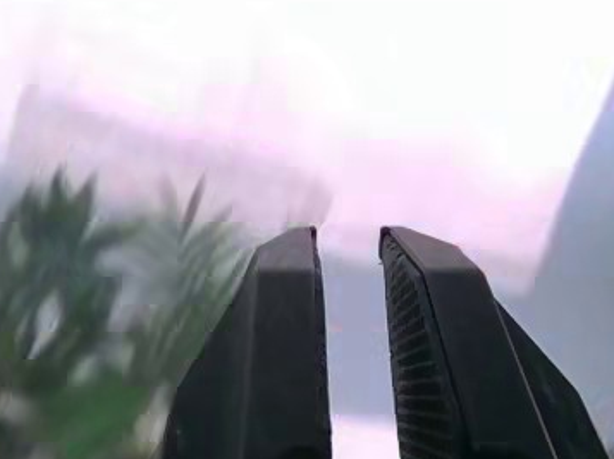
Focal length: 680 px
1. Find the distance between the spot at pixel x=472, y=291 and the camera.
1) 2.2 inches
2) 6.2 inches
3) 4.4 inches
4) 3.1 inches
4
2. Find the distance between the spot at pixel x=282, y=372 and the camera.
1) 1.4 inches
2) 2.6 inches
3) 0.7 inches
2
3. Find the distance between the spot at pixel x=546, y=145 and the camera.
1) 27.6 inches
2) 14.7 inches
1
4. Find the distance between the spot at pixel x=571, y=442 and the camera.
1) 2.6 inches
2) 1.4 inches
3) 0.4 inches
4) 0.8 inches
1
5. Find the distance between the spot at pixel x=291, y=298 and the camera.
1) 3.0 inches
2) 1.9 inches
1
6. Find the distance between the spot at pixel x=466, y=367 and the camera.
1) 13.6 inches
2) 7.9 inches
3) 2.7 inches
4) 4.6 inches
3
